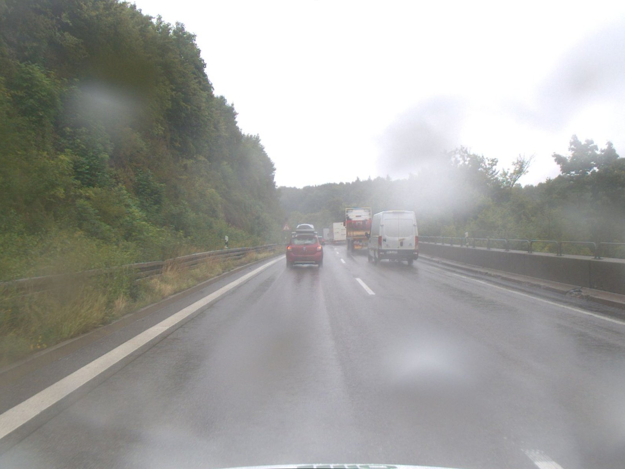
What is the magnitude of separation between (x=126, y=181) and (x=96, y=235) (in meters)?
11.1

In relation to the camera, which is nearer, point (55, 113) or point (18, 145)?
point (18, 145)

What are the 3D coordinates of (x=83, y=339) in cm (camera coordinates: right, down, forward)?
(-311, 135, 857)

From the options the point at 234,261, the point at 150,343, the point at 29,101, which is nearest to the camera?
the point at 150,343

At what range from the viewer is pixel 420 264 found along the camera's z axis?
1171 inches

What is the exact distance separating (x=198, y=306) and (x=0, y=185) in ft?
19.1

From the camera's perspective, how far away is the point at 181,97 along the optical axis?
47.9 meters

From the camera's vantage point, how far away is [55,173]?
19.4 metres

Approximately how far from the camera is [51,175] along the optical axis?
1705 cm

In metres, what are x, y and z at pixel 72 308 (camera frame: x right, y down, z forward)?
(-3.38, 1.00, 8.88)

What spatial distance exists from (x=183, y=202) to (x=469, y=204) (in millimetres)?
25989

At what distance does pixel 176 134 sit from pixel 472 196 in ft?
88.7

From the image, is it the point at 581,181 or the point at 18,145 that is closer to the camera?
the point at 18,145

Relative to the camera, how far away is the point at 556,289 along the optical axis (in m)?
16.6

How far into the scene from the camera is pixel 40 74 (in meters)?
21.9

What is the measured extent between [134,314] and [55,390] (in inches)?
197

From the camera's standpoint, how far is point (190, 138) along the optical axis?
5526 cm

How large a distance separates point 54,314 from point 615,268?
12230 millimetres

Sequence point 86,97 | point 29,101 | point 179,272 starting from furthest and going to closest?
1. point 86,97
2. point 29,101
3. point 179,272

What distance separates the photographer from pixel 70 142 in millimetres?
25221

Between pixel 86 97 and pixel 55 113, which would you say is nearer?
pixel 55 113

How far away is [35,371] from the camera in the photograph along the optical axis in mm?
6923

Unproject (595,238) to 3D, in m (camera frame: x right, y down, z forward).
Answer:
(16.71, 0.22, 37.20)
